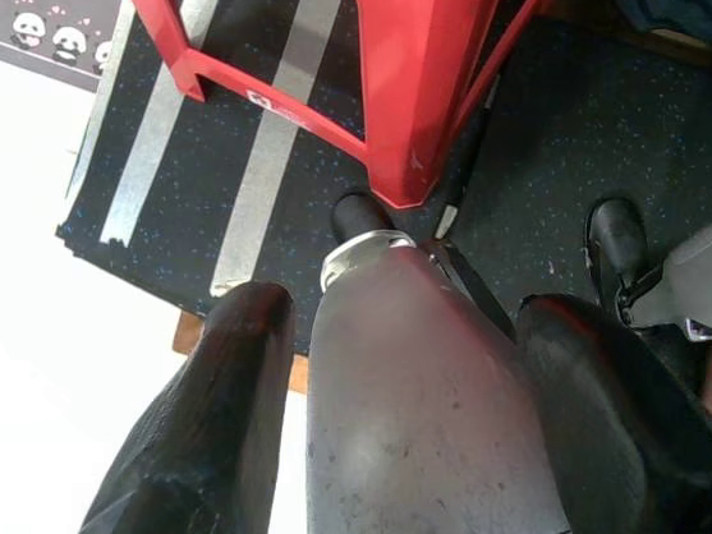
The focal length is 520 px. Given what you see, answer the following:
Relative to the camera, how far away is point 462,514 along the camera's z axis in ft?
0.295

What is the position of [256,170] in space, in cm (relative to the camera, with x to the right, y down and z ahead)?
(-12.3, -11.9, 63.5)

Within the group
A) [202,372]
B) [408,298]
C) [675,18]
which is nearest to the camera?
[202,372]

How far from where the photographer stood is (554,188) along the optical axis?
640mm

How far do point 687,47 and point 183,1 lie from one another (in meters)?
0.615

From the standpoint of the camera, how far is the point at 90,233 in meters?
0.664

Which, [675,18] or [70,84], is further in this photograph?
[70,84]

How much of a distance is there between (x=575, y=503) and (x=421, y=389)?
0.151ft

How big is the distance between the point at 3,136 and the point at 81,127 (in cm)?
11.3

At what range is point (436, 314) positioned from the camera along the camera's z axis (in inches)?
5.71

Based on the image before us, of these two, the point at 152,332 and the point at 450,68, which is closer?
the point at 450,68

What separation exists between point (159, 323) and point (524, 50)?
2.049 ft

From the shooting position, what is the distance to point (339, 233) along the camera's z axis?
2.000 feet

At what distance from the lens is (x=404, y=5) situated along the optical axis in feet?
0.795

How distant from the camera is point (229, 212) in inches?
25.44

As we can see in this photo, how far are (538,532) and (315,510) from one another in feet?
0.175

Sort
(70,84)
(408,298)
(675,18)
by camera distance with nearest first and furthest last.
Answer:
(408,298) → (675,18) → (70,84)

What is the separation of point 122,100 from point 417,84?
46.7 centimetres

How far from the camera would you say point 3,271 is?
0.754m

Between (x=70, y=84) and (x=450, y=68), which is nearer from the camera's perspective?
(x=450, y=68)

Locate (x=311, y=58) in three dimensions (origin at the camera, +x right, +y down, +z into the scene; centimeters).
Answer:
(-5.7, -26.4, 64.8)

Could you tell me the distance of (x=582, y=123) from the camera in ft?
2.079

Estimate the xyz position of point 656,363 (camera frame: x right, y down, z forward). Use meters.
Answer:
(0.042, 0.013, 0.071)
